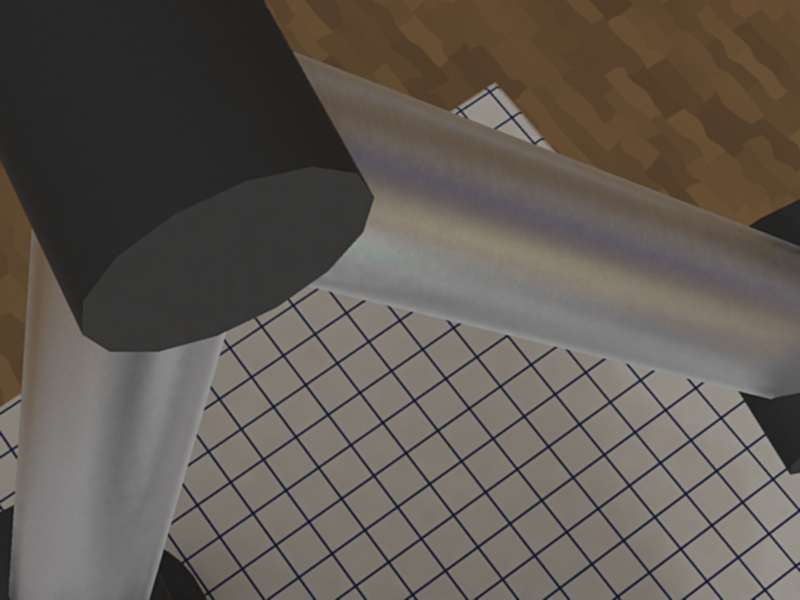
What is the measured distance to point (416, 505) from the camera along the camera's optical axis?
27.52 inches

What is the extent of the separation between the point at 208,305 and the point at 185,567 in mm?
344

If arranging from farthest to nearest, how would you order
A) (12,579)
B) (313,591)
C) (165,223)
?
(313,591) → (12,579) → (165,223)

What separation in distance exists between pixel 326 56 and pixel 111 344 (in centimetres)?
124.6

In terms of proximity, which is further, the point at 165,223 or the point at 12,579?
the point at 12,579

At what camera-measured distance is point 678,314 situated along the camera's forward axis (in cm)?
43.6

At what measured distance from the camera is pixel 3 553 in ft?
1.87

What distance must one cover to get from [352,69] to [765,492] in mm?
918

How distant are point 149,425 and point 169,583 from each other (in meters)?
0.26

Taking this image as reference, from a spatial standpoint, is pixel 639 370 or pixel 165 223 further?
pixel 639 370

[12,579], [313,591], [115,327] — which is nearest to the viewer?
[115,327]

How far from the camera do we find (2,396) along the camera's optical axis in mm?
1428

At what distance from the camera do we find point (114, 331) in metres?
0.32

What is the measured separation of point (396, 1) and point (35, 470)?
46.36 inches

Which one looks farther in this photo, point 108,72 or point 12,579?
point 12,579

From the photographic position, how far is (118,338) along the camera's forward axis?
1.073 ft

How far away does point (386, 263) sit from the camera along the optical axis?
14.20 inches

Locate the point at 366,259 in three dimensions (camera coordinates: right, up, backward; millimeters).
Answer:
(-7, 9, -356)

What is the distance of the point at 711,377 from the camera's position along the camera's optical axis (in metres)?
0.48

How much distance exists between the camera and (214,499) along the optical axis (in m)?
0.70

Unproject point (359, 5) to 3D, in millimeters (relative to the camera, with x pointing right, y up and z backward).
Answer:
(-38, 279, -1572)

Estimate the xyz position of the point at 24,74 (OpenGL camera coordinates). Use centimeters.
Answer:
(-7.0, 4.2, -31.2)

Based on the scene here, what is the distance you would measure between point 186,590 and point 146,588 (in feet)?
0.37
